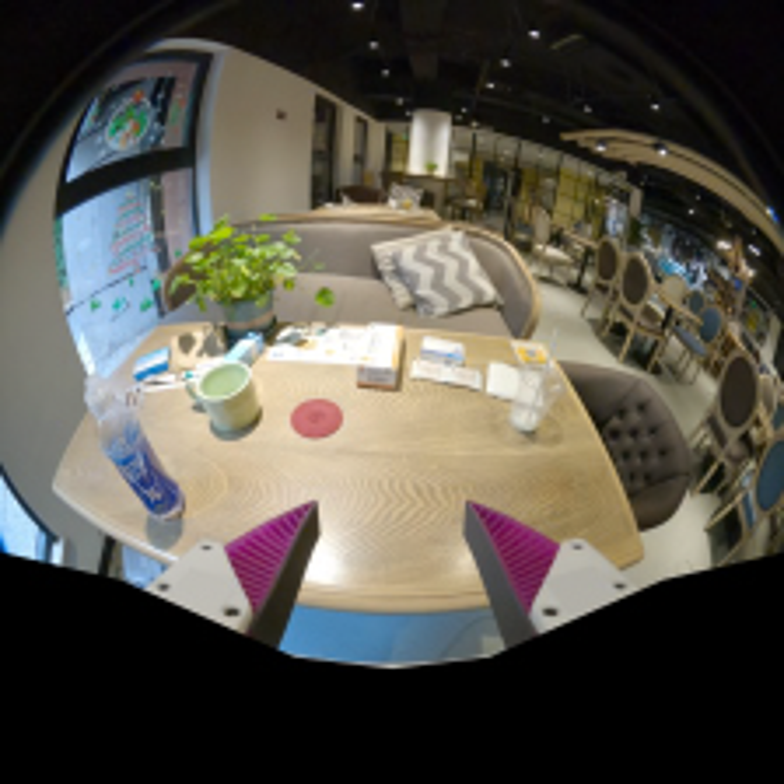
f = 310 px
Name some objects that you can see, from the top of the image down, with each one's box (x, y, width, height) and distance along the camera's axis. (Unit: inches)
wooden dining chair: [532, 206, 42, 74]; 132.1 in
gray sofa: [164, 214, 375, 122]; 58.9 in
green potted plant: [172, 217, 129, 123]; 21.5 in
gray zigzag pillow: [392, 231, 108, 87]; 51.0 in
wooden dining chair: [581, 234, 42, 81]; 88.0 in
wooden dining chair: [602, 252, 63, 119]; 71.0 in
white orange box: [357, 322, 45, 70]; 22.1 in
light green mug: [186, 360, 73, 74]; 20.1 in
clear glass cup: [511, 364, 53, 70]; 18.5 in
red round coaster: [290, 399, 53, 39]; 20.3 in

